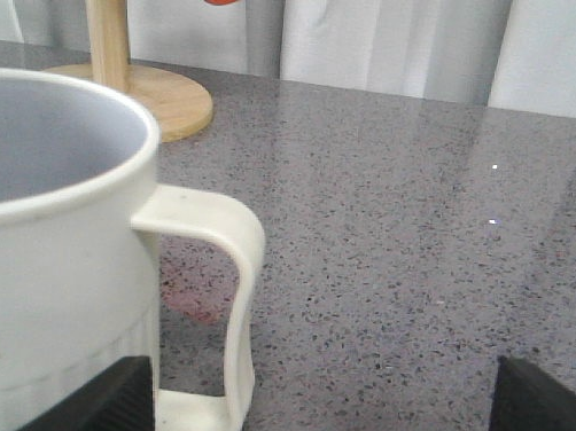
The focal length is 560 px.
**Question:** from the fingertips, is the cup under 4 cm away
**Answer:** nope

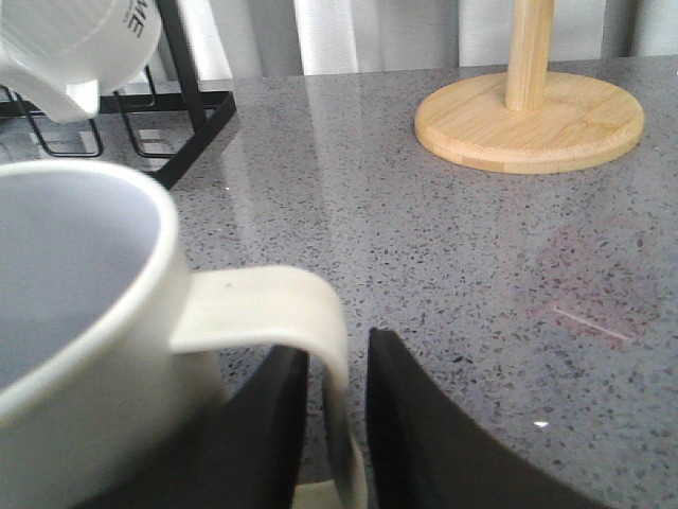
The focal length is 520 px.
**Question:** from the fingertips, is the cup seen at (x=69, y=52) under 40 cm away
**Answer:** yep

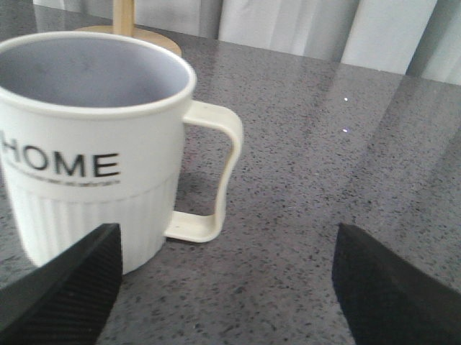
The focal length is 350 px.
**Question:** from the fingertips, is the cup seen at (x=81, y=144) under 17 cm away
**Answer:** yep

